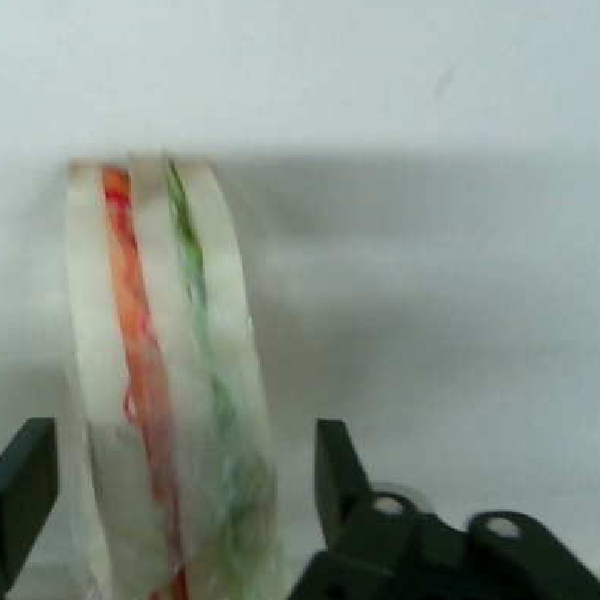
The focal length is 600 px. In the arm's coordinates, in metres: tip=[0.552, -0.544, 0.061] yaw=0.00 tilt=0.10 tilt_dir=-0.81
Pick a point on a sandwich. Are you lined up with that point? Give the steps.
Sandwich: at (170, 411)
Going straight down, the gripper lands at: (189, 440)
Error right in the picture ≈ -0.005 m
Error up in the picture ≈ 0.014 m
Picture right, in the arm's axes = (cos(yaw), sin(yaw)) = (cos(0.00), sin(0.00)) = (1.000, 0.000)
Picture up, in the arm's axes = (-sin(yaw), cos(yaw)) = (0.000, 1.000)
Move = error right × picture right + error up × picture up = -0.005 × (1.000, 0.000) + 0.014 × (0.000, 1.000) = (-0.005, 0.014) m
Target = tip + move = (0.552, -0.544) + (-0.005, 0.014) = (0.547, -0.530) m
Distance to move = √((-0.005)² + 0.014²) = 0.015 m
Lined up (within 0.02 m)? 0.015 < 0.02, so yes
